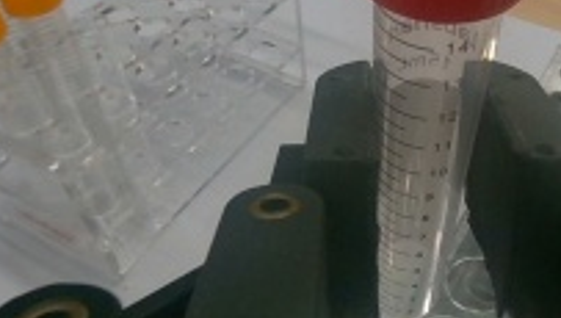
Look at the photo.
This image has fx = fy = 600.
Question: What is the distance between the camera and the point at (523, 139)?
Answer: ~0.071 m

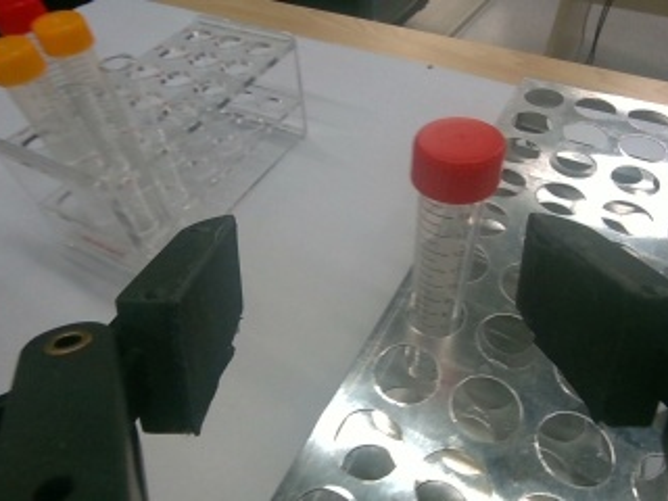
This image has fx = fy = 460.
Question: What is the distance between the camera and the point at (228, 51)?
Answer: ~0.276 m

